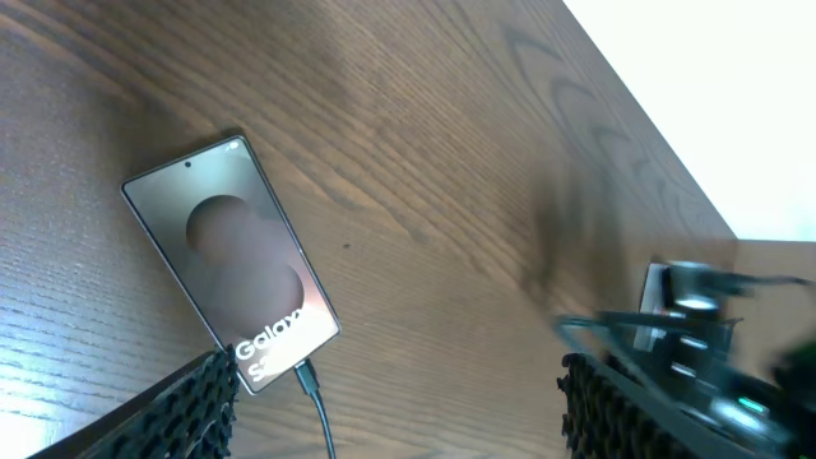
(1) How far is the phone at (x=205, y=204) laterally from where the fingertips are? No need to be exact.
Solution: 13 cm left
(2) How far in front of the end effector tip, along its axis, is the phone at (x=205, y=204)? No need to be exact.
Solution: 17 cm
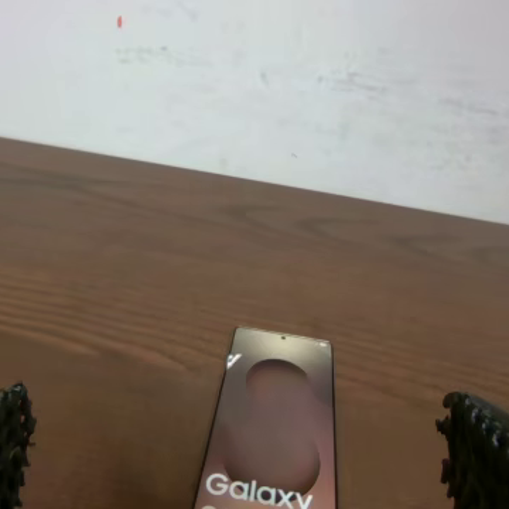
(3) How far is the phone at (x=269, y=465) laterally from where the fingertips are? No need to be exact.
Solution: 1 cm right
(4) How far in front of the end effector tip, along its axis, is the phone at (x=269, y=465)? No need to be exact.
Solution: 11 cm
